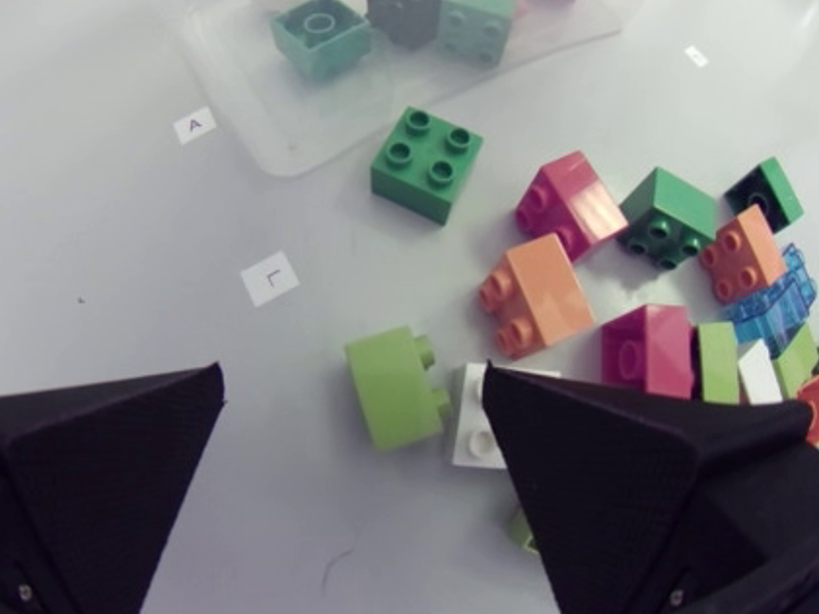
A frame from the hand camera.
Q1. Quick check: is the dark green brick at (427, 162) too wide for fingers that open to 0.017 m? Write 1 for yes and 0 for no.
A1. 1

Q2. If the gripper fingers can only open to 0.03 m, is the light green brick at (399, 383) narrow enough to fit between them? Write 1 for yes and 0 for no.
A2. 1

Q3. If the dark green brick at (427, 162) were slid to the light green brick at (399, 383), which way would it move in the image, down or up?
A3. Down

